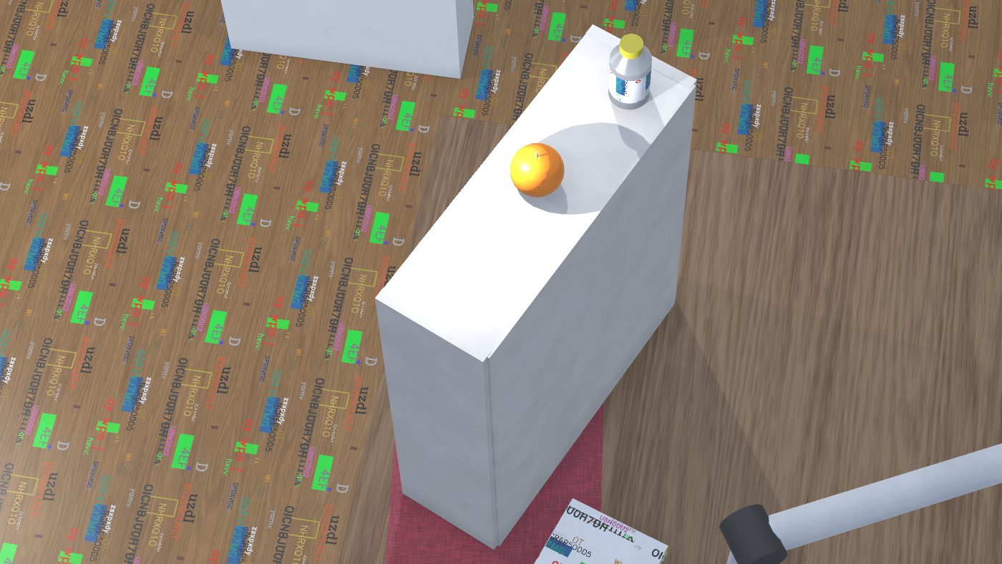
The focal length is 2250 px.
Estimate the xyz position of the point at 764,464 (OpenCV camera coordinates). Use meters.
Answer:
(0.390, 0.271, 3.339)

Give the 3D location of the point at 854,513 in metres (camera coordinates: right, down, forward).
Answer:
(0.432, 0.283, 2.756)

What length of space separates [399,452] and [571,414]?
0.26m

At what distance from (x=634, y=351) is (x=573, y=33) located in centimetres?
143.5

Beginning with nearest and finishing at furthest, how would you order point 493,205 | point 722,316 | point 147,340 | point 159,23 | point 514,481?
1. point 493,205
2. point 514,481
3. point 722,316
4. point 147,340
5. point 159,23

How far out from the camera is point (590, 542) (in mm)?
3257

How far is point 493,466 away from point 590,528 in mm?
285

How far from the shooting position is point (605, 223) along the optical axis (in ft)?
9.55

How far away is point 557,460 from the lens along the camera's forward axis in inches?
130.94

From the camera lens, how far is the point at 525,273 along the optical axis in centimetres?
282.4

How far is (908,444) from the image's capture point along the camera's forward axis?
335.1 centimetres

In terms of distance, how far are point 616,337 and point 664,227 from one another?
0.19m

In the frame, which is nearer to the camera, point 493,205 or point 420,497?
point 493,205

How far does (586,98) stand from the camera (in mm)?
2951

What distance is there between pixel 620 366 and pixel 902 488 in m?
0.69

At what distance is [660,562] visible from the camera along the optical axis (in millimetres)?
3263

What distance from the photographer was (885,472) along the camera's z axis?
3329mm

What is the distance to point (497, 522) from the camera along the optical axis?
3.21 metres

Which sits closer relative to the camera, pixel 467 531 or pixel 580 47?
pixel 580 47

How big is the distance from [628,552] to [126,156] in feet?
5.72

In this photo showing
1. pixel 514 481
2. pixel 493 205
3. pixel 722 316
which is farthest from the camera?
pixel 722 316

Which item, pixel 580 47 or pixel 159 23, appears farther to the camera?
pixel 159 23

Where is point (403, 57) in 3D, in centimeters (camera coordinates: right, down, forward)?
(-20.0, -45.9, 460.9)
